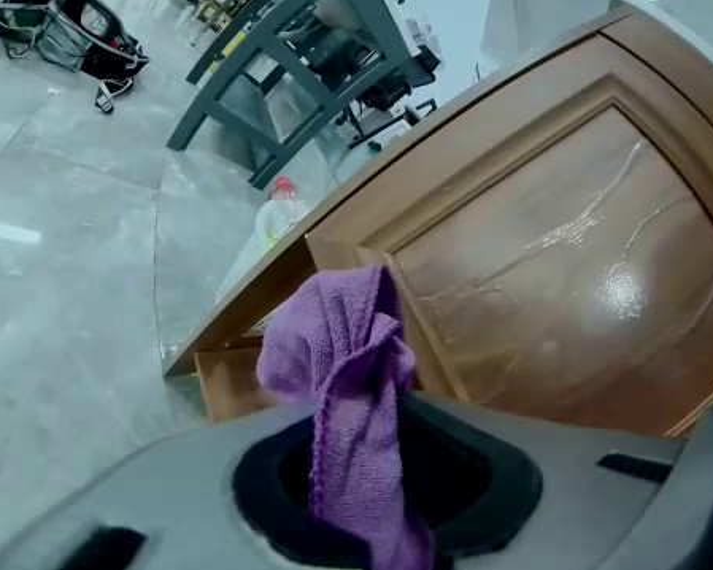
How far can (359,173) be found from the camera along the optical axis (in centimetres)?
15.6

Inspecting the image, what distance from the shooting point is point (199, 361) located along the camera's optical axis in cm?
29.6

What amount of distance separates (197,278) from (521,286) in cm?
59.0

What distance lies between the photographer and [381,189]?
14.6 cm

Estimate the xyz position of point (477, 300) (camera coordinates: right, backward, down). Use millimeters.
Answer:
(64, -119, 9)

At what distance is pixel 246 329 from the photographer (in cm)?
30.2

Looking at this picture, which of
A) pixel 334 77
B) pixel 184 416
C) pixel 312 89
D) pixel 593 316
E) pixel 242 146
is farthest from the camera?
pixel 334 77

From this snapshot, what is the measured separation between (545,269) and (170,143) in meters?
0.924

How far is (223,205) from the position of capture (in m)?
0.673

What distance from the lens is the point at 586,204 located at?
3.52 inches

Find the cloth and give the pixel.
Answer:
[345, 394]

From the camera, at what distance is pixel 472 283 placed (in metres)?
0.120

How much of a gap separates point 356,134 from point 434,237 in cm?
225.9

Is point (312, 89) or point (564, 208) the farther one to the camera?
point (312, 89)

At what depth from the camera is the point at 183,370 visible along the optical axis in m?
0.349

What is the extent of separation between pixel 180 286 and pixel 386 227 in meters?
0.498

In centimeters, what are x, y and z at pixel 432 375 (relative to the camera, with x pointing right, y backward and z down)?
(4.2, -12.5, 5.1)

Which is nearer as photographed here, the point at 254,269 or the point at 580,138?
the point at 580,138
